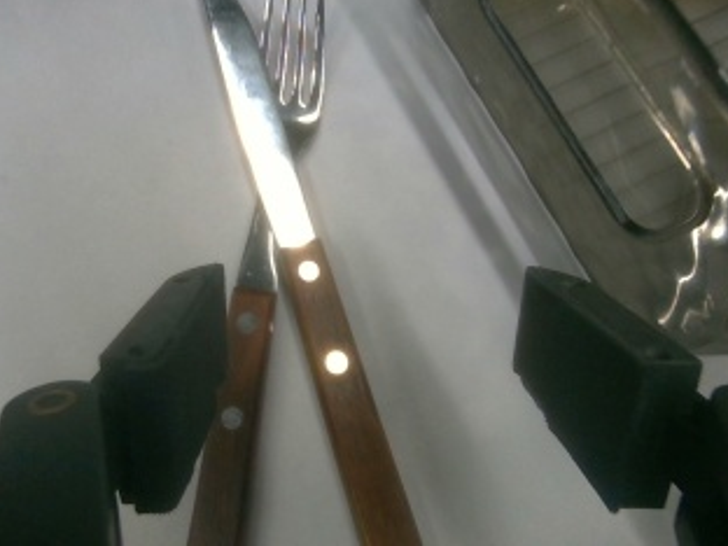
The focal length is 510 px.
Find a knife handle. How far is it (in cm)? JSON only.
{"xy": [362, 453], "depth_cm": 13.8}
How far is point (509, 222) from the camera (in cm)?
16.2
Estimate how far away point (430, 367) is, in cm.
15.3
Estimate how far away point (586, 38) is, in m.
0.113
